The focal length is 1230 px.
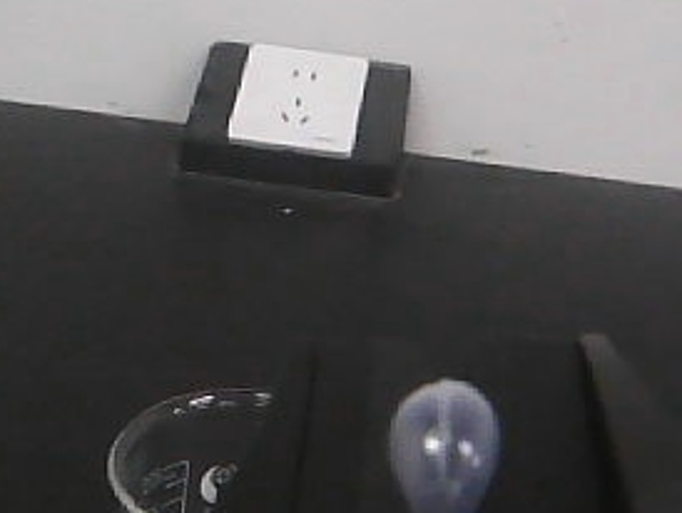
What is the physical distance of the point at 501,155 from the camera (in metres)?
0.907

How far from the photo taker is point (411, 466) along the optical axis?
0.096 metres

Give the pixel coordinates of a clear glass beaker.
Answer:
[177, 501]

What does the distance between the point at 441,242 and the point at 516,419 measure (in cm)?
67.8

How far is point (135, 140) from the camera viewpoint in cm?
88.7

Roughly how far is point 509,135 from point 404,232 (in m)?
0.159

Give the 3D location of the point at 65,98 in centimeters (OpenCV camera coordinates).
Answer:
(-20.5, -11.9, 93.2)

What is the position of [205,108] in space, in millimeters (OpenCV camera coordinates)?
(-94, -103, 857)

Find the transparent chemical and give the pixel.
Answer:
[446,459]

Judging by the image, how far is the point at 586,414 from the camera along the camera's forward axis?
0.341 feet

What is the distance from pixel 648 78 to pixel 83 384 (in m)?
0.467

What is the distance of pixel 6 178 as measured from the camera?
0.813 metres

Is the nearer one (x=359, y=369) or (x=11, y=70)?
(x=359, y=369)

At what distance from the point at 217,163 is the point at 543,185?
23.2 cm

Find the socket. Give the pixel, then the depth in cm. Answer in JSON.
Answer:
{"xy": [299, 108], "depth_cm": 85.3}

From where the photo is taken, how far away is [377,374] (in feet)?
0.358

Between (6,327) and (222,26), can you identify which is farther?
(222,26)

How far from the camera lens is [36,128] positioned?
89.6 centimetres

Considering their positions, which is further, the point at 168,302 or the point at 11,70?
the point at 11,70

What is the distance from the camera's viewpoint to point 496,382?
0.107m
